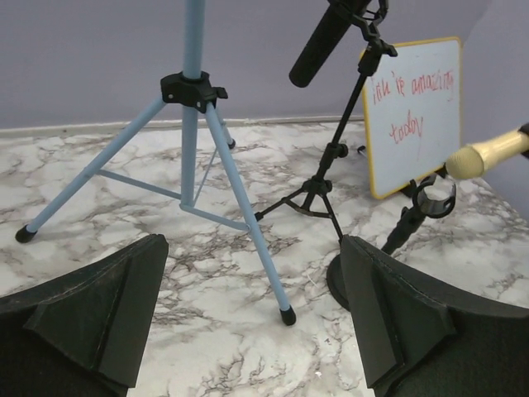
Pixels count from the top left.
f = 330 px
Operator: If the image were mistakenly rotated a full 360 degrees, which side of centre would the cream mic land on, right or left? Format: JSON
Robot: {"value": "right"}
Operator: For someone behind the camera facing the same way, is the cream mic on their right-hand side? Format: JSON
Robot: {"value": "yes"}
